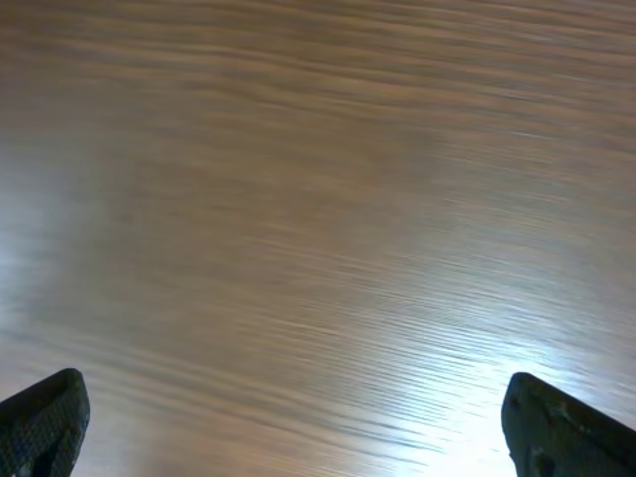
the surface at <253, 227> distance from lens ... 19.3cm
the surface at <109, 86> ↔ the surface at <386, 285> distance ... 15.0cm
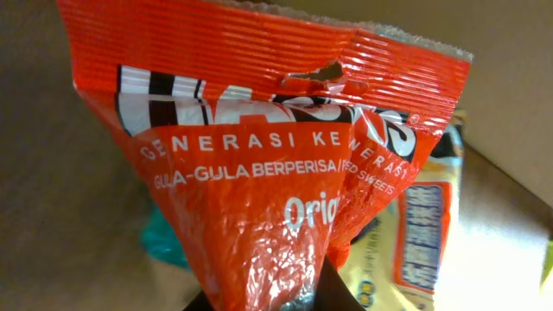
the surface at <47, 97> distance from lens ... 19.2cm
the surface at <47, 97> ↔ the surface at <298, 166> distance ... 20.9cm
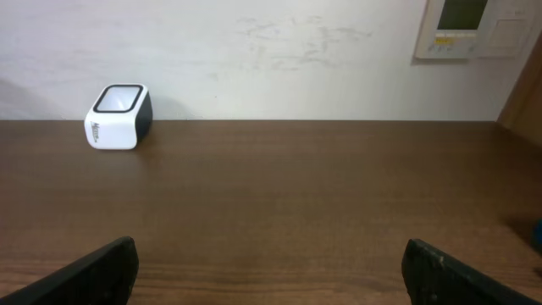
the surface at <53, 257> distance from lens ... 29.4cm
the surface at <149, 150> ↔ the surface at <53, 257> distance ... 24.1cm
